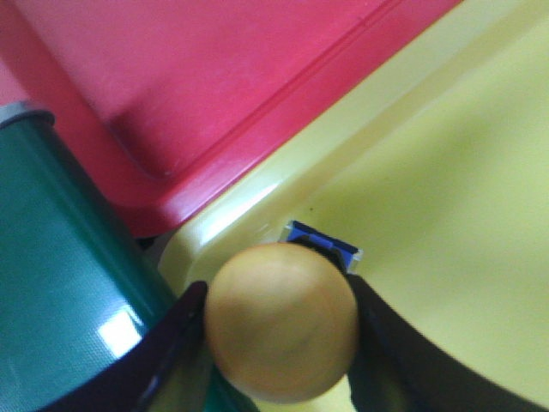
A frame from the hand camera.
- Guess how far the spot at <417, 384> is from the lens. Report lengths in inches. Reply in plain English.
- Relative to the camera, the spot at <417, 384> sits at a depth of 2.6 in.
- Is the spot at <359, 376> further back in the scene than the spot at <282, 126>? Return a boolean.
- false
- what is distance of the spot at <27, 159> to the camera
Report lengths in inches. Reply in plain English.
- The depth of the spot at <27, 159> is 5.6 in.
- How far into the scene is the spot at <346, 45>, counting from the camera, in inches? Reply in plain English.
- The distance from the camera to the spot at <346, 45> comes out to 6.6 in.
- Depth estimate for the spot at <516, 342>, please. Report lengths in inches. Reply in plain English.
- The depth of the spot at <516, 342> is 7.4 in.
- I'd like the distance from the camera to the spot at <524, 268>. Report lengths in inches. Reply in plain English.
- The range from the camera to the spot at <524, 268> is 7.4 in.
